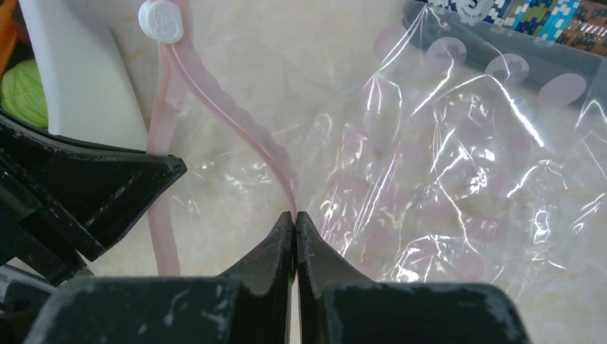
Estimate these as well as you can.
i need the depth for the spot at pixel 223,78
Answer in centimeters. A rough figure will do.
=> approx. 39 cm
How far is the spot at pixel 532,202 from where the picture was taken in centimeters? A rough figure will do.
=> approx. 28 cm
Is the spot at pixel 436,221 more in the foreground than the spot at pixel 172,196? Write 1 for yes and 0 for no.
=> 1
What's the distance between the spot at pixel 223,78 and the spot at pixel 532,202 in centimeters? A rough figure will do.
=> approx. 36 cm
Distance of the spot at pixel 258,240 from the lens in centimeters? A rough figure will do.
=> approx. 35 cm
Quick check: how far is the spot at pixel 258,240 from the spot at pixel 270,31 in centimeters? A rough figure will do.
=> approx. 25 cm
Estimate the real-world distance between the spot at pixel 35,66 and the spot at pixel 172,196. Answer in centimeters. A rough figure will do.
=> approx. 23 cm
